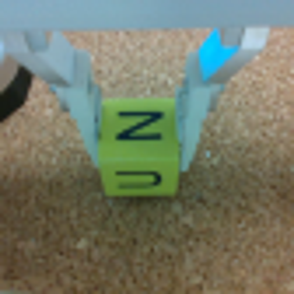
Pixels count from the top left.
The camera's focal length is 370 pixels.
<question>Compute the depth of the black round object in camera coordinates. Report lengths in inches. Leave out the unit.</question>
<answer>8.6</answer>
